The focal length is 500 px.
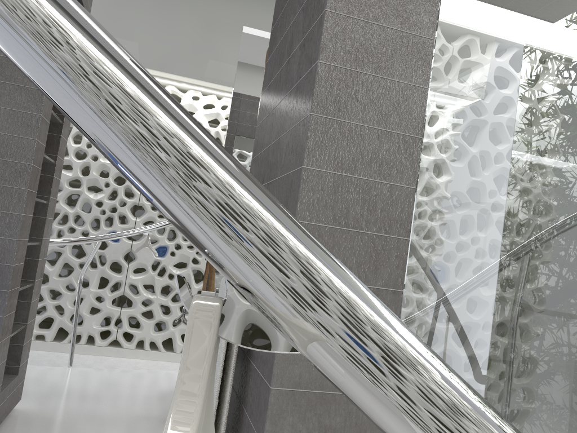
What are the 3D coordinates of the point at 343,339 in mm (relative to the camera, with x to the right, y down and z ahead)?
(32, 72, 292)

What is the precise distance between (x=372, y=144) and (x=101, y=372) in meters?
3.87

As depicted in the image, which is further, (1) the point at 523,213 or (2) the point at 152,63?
(2) the point at 152,63

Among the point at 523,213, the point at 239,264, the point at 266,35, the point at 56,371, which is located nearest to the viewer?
the point at 239,264

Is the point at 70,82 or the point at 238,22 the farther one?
the point at 238,22

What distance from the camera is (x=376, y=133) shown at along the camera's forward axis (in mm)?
1270

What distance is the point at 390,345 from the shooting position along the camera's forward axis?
0.97 ft

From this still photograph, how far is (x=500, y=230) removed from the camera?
1356 mm

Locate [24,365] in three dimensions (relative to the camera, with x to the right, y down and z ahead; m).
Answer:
(-1.70, 0.96, 3.21)

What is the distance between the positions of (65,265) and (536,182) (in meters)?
5.62

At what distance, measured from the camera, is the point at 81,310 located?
5.41 meters

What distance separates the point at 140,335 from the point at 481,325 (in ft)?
15.9

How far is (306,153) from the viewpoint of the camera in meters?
1.22

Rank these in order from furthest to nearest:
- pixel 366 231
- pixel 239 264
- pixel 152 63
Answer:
1. pixel 152 63
2. pixel 366 231
3. pixel 239 264

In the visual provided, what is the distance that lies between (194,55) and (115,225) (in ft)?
6.73

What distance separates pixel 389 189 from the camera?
4.18 ft

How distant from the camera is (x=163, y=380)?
4.36 m

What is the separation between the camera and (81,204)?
216 inches

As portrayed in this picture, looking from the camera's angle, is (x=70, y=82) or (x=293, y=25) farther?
(x=293, y=25)

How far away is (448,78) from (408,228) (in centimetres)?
42

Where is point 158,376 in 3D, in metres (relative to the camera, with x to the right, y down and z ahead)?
(-1.16, 1.42, 4.45)

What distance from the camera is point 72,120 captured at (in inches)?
12.6

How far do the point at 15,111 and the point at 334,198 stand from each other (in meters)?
2.12
